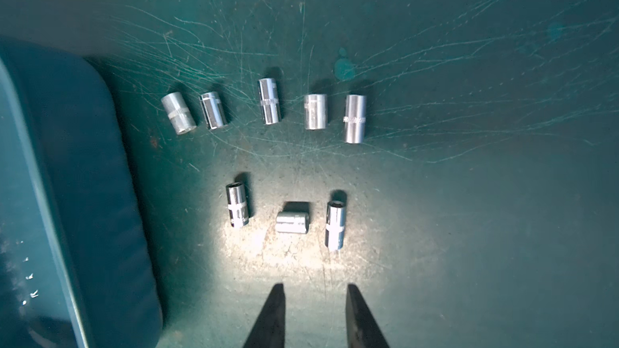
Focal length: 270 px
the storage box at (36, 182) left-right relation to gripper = Left
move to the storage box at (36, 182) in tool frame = 13.0 cm to the left; 2.1 cm up; 4.6 cm forward
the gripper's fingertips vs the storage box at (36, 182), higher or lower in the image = Lower
